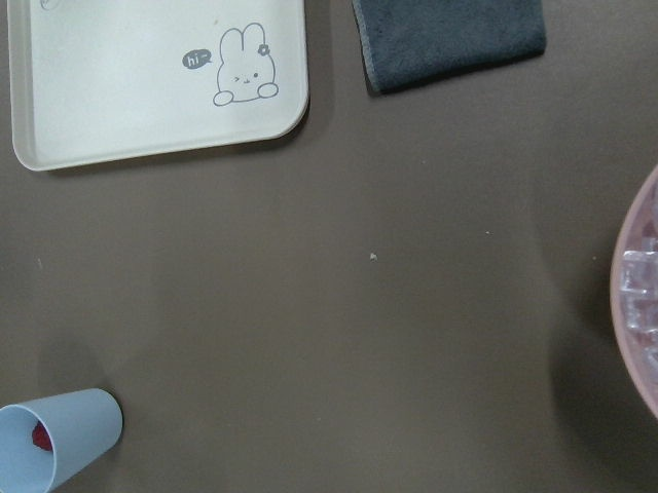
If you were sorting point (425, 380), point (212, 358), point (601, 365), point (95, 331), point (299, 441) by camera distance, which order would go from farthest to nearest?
point (95, 331)
point (212, 358)
point (299, 441)
point (425, 380)
point (601, 365)

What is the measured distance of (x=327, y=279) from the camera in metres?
0.37

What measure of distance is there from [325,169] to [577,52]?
191 mm

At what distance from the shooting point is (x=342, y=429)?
0.37m

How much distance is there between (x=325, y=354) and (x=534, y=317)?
15.5 cm

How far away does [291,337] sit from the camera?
0.38m

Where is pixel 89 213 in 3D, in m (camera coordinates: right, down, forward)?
(-0.225, -0.030, 0.445)

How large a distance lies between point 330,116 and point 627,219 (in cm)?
22.2

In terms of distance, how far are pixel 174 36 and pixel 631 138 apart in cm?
36.7

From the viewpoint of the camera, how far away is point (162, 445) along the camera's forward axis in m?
0.42

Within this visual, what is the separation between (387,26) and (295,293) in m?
0.21

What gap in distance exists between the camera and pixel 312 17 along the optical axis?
14.79 inches

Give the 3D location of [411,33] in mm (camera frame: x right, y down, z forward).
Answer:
(58, -151, 338)

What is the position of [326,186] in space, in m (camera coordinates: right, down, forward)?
(-0.003, -0.046, 0.372)

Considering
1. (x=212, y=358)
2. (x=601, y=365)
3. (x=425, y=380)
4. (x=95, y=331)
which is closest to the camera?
(x=601, y=365)

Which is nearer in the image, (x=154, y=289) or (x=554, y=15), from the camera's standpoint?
(x=554, y=15)

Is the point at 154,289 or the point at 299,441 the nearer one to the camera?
the point at 299,441

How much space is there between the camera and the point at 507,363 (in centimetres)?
33.0

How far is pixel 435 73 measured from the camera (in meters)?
0.34

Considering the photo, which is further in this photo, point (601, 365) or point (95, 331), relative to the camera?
point (95, 331)

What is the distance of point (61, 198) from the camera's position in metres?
0.46

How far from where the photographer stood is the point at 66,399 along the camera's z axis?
397 millimetres

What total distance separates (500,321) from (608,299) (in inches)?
2.71
